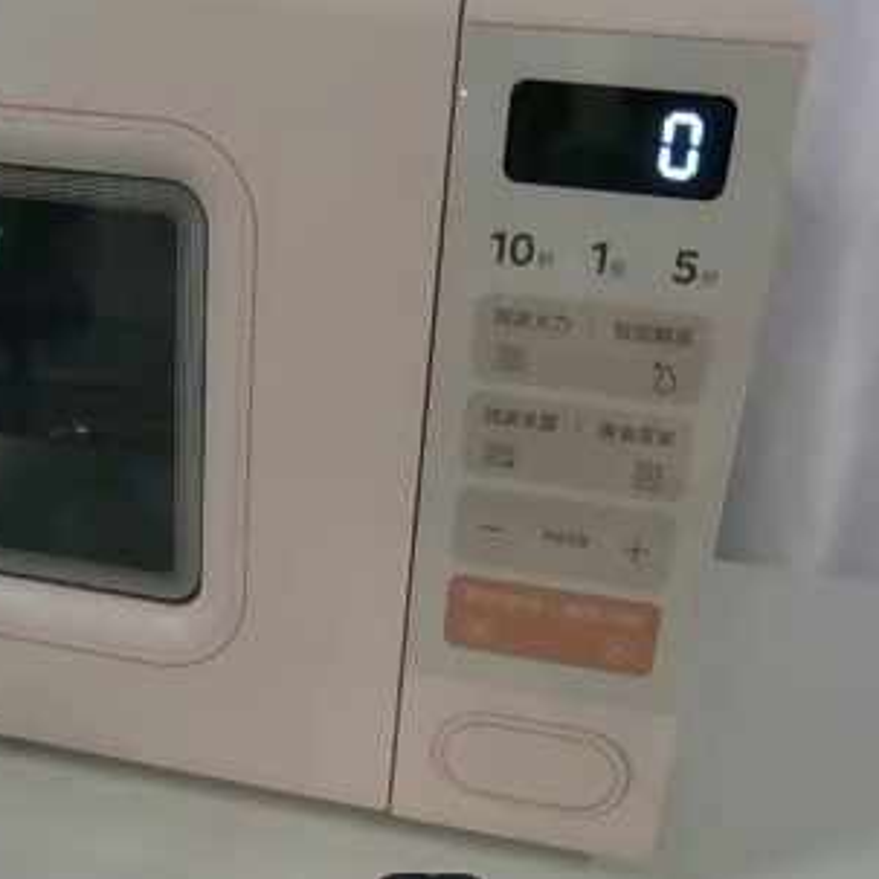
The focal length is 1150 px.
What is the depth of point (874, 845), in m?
0.378
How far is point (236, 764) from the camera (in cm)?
36.0
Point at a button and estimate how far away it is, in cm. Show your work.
Location: (512, 761)
Edges: (433, 744), (627, 781)
Size in the image = √((627 − 433)² + (781 − 744)²) = 197 px
Physical size ≈ 5.7 cm
Depth = focal length × physical size ÷ size in the image = 1150 × 5.7 ÷ 197 = 33.3 cm
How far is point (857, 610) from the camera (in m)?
0.541
